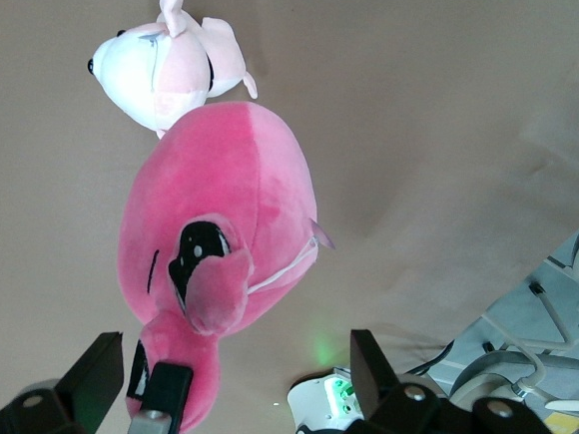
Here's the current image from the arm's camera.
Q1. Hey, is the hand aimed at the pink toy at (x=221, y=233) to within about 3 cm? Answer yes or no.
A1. no

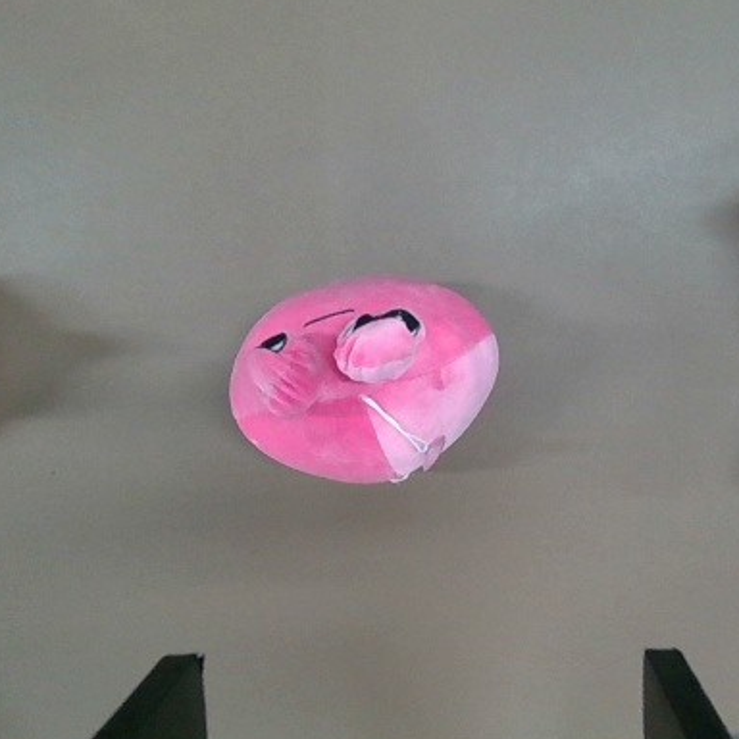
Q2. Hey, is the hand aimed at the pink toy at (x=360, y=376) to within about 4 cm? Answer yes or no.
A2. no

